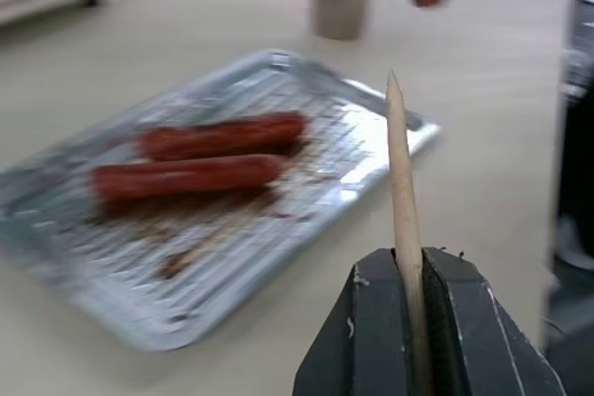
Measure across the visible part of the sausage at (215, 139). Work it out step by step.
Physical size ≈ 8.9 cm
Opposite edges: (138, 150), (304, 128)
Apparent size = sqrt((304 - 138)^2 + (150 - 128)^2) = 167 px
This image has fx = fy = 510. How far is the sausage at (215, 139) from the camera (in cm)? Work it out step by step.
Distance from the camera = focal length * physical size / apparent size = 510 * 8.9 / 167 = 27.2 cm
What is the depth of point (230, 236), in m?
0.230
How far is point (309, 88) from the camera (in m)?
0.346
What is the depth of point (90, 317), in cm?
18.1
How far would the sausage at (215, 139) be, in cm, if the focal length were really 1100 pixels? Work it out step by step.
Distance from the camera = focal length * physical size / apparent size = 1100 * 8.9 / 167 = 58.6 cm
